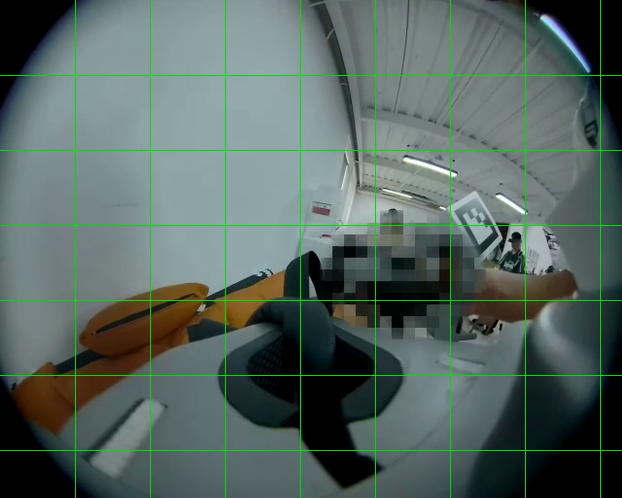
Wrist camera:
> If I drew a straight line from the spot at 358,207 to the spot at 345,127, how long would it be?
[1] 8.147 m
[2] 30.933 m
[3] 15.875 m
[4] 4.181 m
[4] 4.181 m
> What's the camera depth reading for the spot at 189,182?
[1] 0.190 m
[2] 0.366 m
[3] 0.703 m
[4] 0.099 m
[2] 0.366 m
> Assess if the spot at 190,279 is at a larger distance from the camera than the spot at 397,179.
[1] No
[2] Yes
[1] No
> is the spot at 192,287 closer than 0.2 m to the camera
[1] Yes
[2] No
[2] No
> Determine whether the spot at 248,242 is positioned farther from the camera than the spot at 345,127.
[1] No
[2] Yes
[1] No
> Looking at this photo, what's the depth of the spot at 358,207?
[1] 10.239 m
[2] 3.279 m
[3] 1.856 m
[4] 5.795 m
[4] 5.795 m
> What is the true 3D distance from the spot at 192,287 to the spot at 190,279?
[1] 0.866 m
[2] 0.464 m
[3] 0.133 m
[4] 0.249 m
[3] 0.133 m
